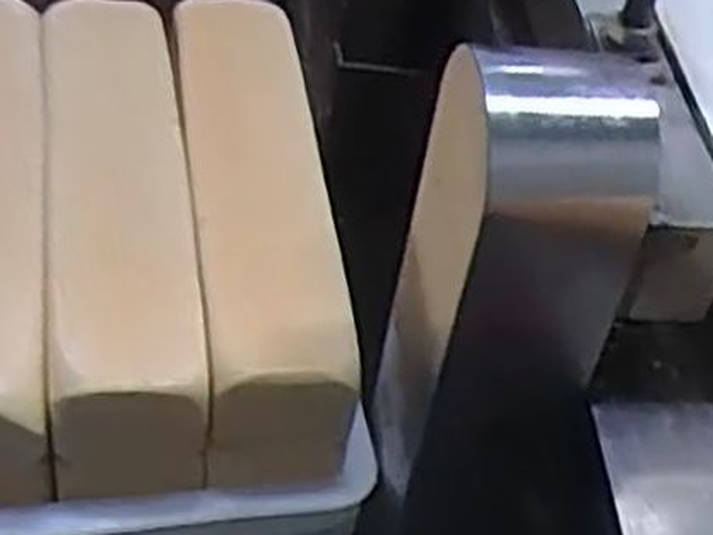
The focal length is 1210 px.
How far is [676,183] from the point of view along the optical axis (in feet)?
1.743

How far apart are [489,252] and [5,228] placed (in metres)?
0.226

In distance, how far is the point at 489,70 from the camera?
0.492 metres

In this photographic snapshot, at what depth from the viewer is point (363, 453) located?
67.5 centimetres

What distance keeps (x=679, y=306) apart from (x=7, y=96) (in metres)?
0.351

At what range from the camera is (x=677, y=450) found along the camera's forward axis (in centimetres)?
54.2

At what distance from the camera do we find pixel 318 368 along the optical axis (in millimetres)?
591

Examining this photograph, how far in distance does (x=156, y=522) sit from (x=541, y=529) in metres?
0.205

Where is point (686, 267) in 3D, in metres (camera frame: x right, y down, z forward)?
(0.147, 0.000, 0.529)

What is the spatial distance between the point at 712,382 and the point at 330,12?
56.2cm

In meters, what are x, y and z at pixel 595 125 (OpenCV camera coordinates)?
(0.099, -0.058, 0.495)

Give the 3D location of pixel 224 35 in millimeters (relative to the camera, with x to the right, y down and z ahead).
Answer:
(-74, -133, 720)

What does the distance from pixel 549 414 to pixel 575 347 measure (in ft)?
0.153

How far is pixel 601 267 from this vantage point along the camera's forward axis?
55.3cm

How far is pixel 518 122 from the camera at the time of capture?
1.613 ft

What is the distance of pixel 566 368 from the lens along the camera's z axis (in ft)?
1.983

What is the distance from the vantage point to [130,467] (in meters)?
0.596

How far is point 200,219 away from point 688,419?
0.260 metres
